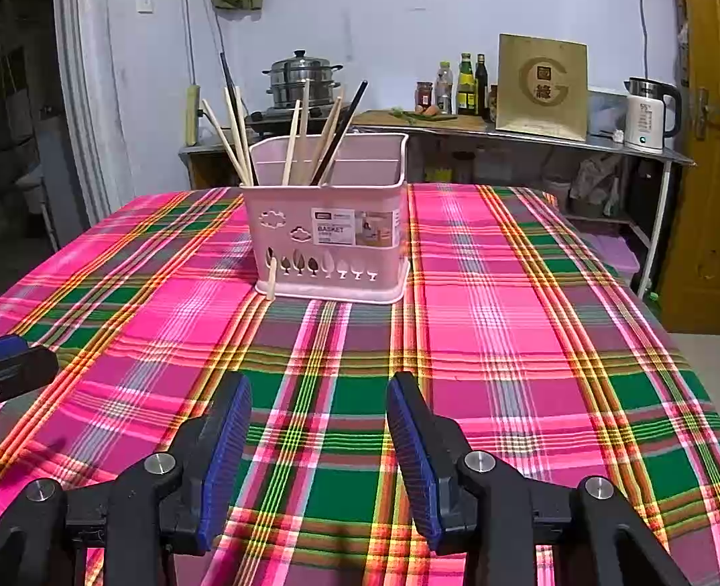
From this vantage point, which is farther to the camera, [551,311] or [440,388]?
[551,311]

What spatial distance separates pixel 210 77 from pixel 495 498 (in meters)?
1.77

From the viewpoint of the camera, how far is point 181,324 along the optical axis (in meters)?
0.35

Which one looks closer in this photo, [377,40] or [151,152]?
[151,152]

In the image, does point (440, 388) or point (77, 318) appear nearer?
point (440, 388)

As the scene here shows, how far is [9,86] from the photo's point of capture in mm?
1838

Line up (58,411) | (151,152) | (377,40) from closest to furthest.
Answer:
1. (58,411)
2. (151,152)
3. (377,40)

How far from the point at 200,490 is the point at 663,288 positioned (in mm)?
1705

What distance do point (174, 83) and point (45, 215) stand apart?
1318 millimetres

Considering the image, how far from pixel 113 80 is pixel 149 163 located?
1.077 feet

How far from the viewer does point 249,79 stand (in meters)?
1.66

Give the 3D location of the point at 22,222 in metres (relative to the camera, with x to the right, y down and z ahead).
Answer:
(-2.469, -0.509, 2.258)

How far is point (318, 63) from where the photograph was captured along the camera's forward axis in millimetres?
1322

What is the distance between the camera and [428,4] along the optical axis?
1350 millimetres

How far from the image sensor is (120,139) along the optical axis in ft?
3.62

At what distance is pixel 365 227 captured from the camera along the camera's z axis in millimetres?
349

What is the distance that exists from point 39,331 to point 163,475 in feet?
1.32

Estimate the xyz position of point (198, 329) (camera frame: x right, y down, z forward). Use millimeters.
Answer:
(-143, 33, 348)

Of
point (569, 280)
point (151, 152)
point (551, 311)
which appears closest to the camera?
point (551, 311)

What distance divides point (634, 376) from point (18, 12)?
11.520ft

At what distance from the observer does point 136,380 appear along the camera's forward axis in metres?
0.29

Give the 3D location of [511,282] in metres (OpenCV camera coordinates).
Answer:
(0.154, -0.009, 0.400)

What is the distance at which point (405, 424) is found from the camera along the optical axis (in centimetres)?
9.5
